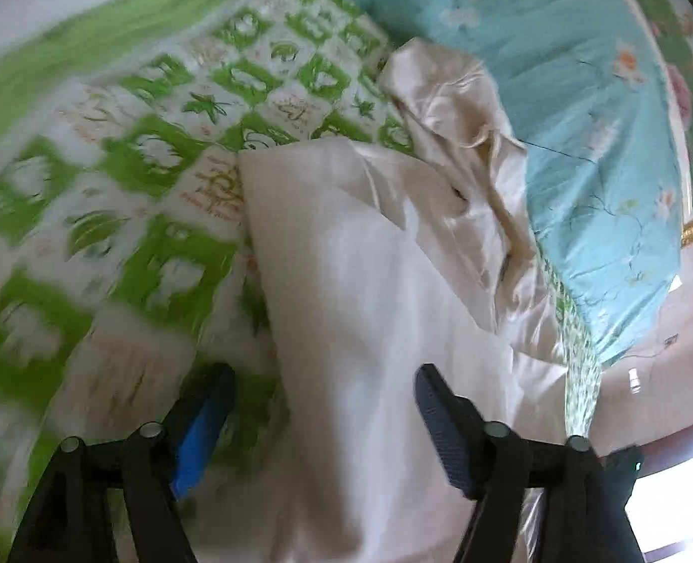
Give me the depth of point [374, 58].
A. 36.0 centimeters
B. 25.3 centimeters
B.

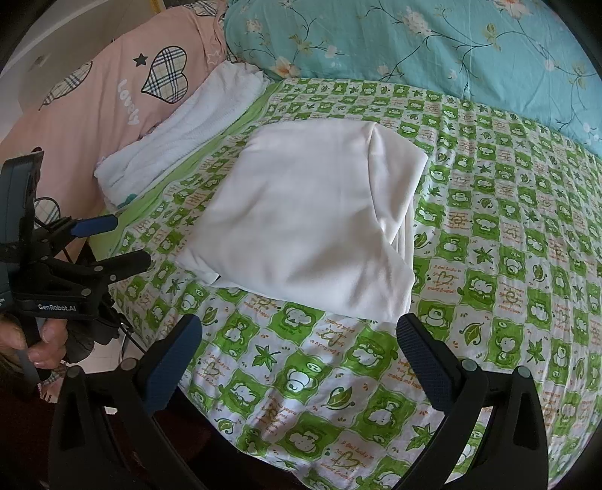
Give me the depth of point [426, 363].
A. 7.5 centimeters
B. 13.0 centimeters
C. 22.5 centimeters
A.

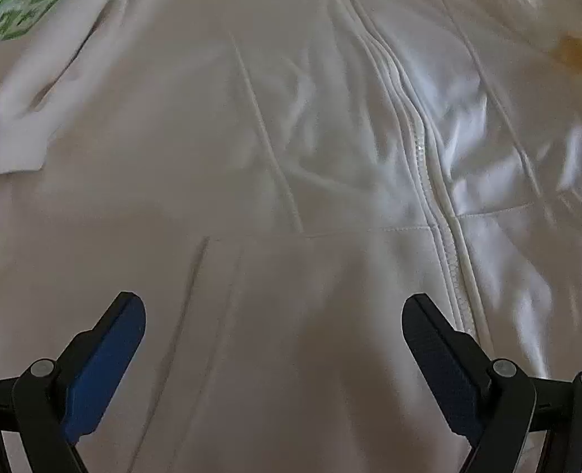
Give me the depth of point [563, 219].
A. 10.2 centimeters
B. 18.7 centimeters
B.

